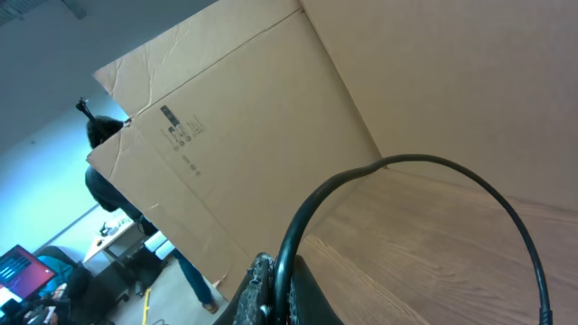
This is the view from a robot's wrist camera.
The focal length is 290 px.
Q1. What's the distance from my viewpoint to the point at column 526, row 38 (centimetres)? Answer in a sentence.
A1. The point at column 526, row 38 lies at roughly 48.4 centimetres from the camera.

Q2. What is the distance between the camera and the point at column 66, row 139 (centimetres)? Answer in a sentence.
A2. Measured from the camera, the point at column 66, row 139 is 337.8 centimetres away.

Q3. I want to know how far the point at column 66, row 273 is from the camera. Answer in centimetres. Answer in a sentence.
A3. The point at column 66, row 273 lies at roughly 319.0 centimetres from the camera.

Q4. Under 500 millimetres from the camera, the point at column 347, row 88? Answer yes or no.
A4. no

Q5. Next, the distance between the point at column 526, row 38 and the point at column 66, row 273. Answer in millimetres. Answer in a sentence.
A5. The distance of the point at column 526, row 38 from the point at column 66, row 273 is about 4165 millimetres.

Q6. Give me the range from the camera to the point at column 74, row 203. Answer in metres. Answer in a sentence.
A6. From where the picture was taken, the point at column 74, row 203 is about 3.486 metres away.

